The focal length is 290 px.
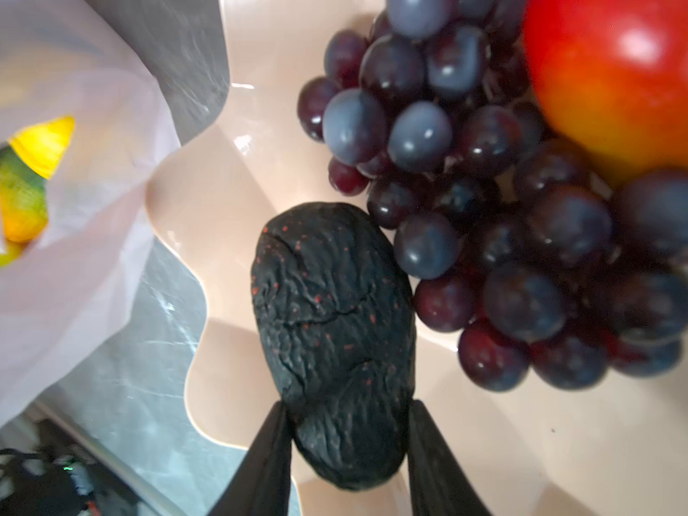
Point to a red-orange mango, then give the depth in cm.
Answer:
[668, 89], 5.5 cm

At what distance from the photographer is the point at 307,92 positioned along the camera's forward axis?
0.099m

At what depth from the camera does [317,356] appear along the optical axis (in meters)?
0.083

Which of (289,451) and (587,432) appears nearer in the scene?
(289,451)

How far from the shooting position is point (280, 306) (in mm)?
85

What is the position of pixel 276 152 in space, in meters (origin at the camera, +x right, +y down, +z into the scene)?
(-0.032, -0.047, 0.140)

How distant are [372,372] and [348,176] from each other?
6.6 cm

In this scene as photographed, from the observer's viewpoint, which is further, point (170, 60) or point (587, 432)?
point (170, 60)

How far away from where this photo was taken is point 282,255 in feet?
0.284

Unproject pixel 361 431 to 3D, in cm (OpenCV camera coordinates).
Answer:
(0.5, 4.4, 7.9)

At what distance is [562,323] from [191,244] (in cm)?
15.0

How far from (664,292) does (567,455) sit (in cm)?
8.6

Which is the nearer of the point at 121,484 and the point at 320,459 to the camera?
the point at 320,459

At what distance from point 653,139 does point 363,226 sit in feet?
0.236

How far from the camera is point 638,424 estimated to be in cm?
10.1

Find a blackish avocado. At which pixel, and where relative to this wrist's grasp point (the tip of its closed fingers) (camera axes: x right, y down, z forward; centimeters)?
[333,312], offset (-0.8, -3.4, -1.2)

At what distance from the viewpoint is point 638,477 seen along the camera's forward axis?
9.9 centimetres

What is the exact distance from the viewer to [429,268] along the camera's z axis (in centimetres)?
8.5

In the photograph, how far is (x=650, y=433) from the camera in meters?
0.098
